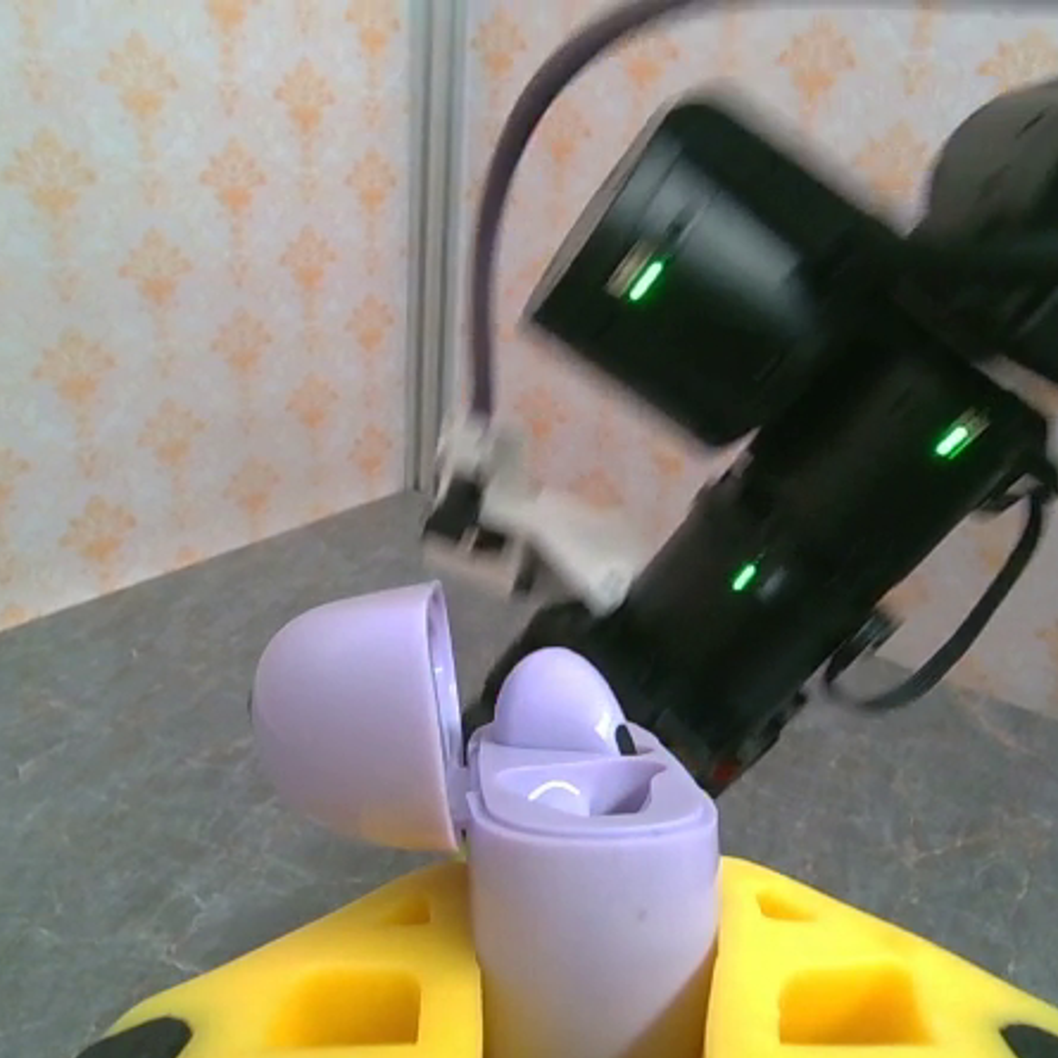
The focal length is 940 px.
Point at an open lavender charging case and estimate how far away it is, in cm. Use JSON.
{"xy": [595, 914], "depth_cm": 6.7}
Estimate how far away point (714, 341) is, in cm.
21.3
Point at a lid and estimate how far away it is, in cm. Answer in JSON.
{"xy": [357, 716], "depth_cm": 7.0}
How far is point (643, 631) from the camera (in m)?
0.261
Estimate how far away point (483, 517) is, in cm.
28.4
